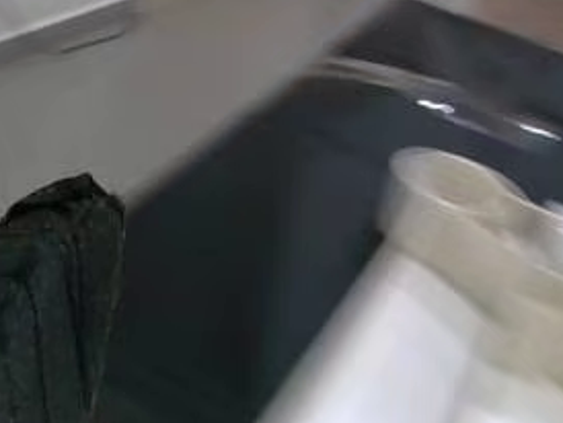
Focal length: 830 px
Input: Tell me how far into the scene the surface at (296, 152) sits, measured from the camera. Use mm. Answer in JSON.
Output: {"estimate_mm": 414}
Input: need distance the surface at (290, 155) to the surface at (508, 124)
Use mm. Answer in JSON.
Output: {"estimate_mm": 175}
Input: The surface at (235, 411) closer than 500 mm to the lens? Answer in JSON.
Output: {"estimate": true}
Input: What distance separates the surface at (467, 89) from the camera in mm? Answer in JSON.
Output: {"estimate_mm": 549}
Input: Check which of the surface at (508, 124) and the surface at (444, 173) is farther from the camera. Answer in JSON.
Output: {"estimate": "surface at (508, 124)"}
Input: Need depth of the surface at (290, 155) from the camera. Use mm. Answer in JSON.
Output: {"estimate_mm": 410}
